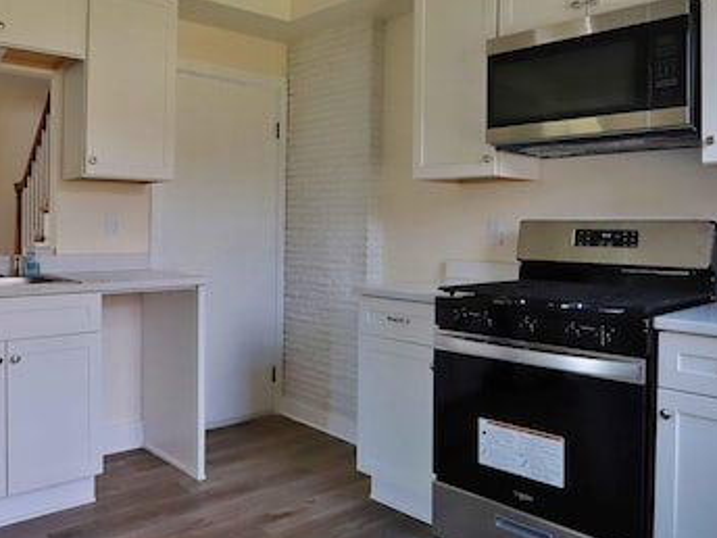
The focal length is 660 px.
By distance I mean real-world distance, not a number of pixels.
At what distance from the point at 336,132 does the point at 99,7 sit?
53.8 inches

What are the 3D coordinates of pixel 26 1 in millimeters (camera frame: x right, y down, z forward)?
(-1389, -1117, 2634)

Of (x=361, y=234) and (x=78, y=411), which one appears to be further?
(x=361, y=234)

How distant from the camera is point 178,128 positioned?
352 cm

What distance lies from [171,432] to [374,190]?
61.7 inches

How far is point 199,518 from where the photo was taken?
8.66ft

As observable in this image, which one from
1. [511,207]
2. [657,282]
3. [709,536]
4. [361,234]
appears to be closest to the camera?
[709,536]

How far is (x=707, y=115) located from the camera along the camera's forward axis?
2.07 metres

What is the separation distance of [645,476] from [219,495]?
169 centimetres

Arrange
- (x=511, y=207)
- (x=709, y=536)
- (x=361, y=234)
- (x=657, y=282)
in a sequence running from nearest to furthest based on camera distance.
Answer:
(x=709, y=536) < (x=657, y=282) < (x=511, y=207) < (x=361, y=234)

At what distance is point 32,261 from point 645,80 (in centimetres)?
262

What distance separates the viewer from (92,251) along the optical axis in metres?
3.20

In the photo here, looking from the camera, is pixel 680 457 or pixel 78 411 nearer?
pixel 680 457

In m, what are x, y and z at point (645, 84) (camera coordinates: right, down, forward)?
(0.92, -0.60, 2.15)

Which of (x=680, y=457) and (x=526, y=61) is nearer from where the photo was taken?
(x=680, y=457)

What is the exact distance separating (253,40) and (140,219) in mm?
1262

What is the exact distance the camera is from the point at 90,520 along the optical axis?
260 centimetres

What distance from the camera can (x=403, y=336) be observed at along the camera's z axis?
2.66m

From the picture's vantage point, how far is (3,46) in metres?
2.64

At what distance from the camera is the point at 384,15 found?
339cm

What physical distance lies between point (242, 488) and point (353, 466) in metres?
0.58

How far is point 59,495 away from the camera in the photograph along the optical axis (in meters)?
2.67

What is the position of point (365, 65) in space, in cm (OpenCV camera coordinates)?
(3, -108, 344)
